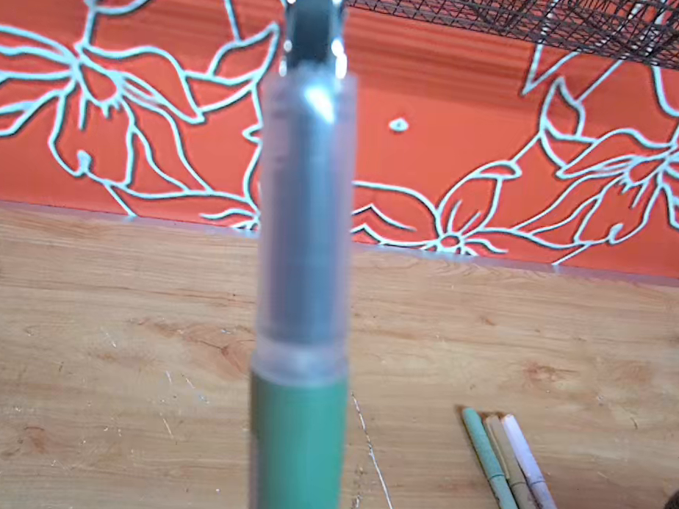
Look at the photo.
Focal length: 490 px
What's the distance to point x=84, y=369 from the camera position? approximately 37.7 centimetres
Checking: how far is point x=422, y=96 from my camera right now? approximately 52.8 centimetres
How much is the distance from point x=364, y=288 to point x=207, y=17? approximately 29.4 centimetres
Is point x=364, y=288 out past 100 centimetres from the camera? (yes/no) no
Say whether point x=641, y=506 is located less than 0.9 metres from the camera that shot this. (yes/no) yes
